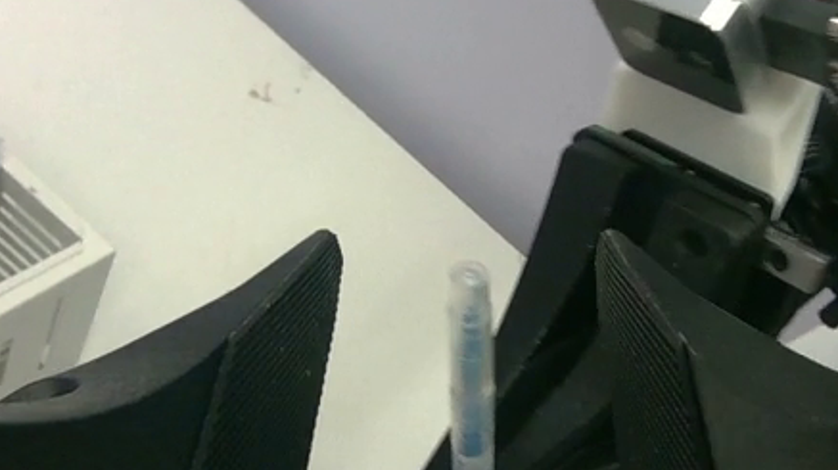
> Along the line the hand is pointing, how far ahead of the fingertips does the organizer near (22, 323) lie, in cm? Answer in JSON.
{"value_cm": 12.0}
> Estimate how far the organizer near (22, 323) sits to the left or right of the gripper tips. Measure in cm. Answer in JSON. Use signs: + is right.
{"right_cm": -24.7}
